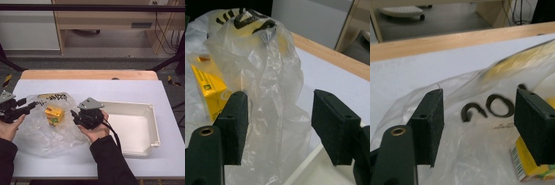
(1) Estimate depth: point 311,17.
Solution: about 1.37 m
(2) Can you tell how far point 351,29 is from the camera?
Solution: about 1.44 m
(3) How far does point 343,67 lie from the point of view of this shot?
Solution: about 0.42 m
(4) Distance from point 336,50 to point 356,13?
Solution: about 0.31 m
(5) Please report the distance between the lens and point 336,50.
Solution: about 1.46 m
